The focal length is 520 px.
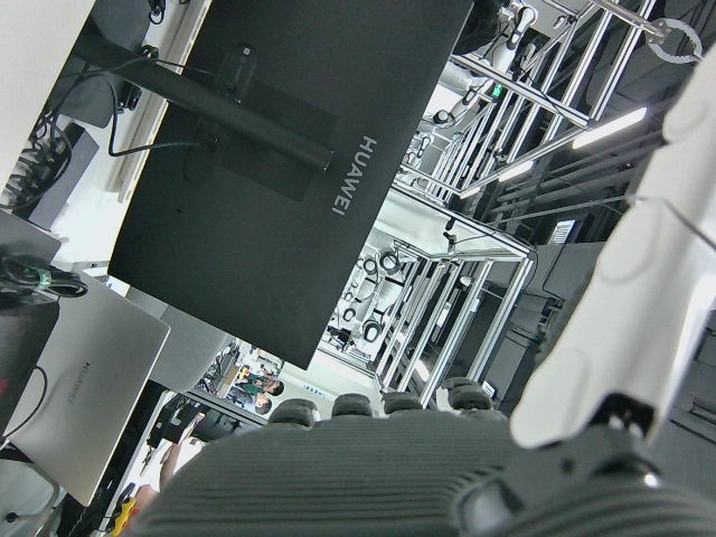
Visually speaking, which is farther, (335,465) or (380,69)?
(380,69)

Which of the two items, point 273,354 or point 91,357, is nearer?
point 273,354

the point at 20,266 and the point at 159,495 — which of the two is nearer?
the point at 159,495

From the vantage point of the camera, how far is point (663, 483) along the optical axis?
68mm

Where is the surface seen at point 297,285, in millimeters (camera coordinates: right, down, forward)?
(-83, 18, 687)

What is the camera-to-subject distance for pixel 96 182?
0.797m

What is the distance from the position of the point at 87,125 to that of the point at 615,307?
0.772 m

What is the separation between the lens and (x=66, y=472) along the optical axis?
2.783 ft

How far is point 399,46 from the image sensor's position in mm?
661

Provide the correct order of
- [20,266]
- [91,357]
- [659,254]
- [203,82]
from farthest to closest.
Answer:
[91,357] > [203,82] > [20,266] > [659,254]

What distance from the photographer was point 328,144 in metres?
0.668

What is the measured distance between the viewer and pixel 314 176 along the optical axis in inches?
26.43

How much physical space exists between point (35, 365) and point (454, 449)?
0.846m

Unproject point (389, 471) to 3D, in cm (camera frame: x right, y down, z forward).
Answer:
(0.5, 3.3, 8.5)

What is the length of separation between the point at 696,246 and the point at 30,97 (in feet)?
1.777

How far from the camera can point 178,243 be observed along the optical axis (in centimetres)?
70.1

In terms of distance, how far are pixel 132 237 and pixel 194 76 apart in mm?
232

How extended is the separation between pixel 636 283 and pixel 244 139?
65.3 centimetres

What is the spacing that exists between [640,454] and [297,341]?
643mm

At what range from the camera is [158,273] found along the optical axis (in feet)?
2.332

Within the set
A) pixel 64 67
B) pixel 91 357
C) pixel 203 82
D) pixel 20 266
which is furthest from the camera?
pixel 91 357

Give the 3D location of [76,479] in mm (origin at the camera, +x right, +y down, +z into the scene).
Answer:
(-463, 339, 845)

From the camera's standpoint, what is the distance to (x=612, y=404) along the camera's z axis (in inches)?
2.93
